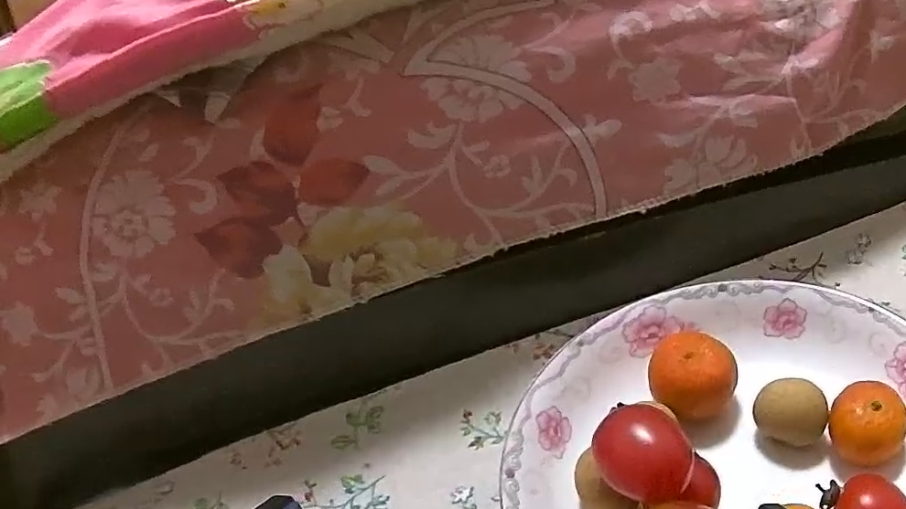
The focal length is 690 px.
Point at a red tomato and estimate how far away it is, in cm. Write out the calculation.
Location: (641, 450)
Edges: (595, 433), (691, 471)
Span in the image = sqrt((691 - 595)^2 + (471 - 433)^2) = 103 px
Physical span ≈ 3.3 cm
Depth = focal length * physical span / span in the image = 690 * 3.3 / 103 = 22.1 cm
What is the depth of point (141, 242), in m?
0.268
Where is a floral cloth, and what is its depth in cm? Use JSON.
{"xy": [265, 194], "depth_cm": 27.4}
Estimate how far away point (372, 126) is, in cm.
27.5
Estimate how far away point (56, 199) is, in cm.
25.6
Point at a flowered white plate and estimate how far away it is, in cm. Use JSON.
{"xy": [784, 330], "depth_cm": 28.6}
